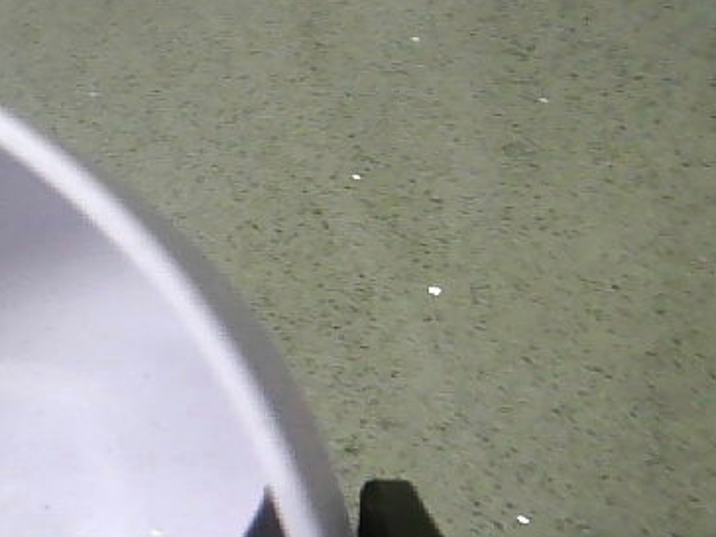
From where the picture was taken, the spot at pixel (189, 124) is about 26.2 inches away.
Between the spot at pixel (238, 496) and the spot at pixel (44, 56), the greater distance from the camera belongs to the spot at pixel (44, 56).
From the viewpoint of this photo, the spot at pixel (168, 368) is 5.6 inches away.
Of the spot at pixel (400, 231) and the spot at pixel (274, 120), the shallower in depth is the spot at pixel (400, 231).
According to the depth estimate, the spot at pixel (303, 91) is 25.6 inches from the camera.
